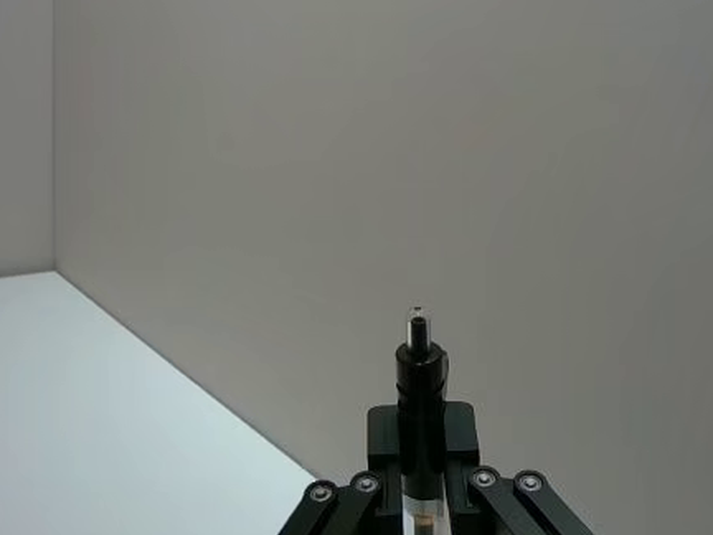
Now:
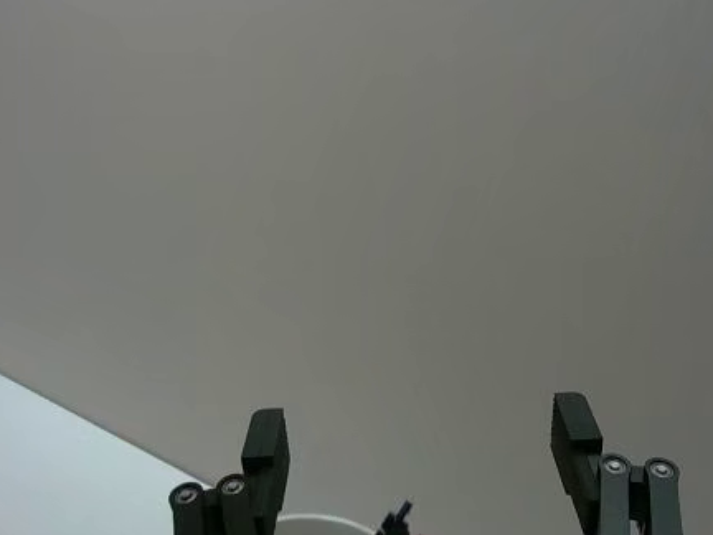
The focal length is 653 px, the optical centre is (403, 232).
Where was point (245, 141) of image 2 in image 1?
[397, 141]
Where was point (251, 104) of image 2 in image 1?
[404, 101]
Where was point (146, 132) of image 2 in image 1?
[300, 133]
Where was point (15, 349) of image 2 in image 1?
[184, 343]
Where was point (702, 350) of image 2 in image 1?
out of view
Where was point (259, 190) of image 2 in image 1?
[411, 196]
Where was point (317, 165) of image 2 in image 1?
[474, 170]
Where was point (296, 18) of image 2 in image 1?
[454, 2]
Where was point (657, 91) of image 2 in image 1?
out of view
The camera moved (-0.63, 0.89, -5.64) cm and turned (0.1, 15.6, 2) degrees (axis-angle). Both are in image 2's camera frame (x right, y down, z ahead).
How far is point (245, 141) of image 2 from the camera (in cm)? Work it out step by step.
In image 1: (397, 141)
Lens distortion: small
Without the rotation = (397, 141) rotated by (-0.1, -15.6, -2) degrees = (211, 142)
Parallax in x = 211 - 245 = -34 px
Pixels from centre = 211 - 403 = -192 px
Depth = (focal length · move right - pixels from centre · move ahead) / parallax = (653 · (-0.63) - (-192) · (-5.64)) / (-34) = (-411.39 - 1082.88) / (-34) = -1494.27 / (-34) = 43.9 cm
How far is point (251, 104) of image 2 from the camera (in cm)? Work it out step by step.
In image 1: (404, 101)
Lens distortion: small
Without the rotation = (404, 101) rotated by (-0.1, -15.6, -2) degrees = (217, 100)
Parallax in x = 217 - 251 = -34 px
Pixels from centre = 217 - 403 = -186 px
Depth = (focal length · move right - pixels from centre · move ahead) / parallax = (653 · (-0.63) - (-186) · (-5.64)) / (-34) = (-411.39 - 1049.04) / (-34) = -1460.43 / (-34) = 43.0 cm
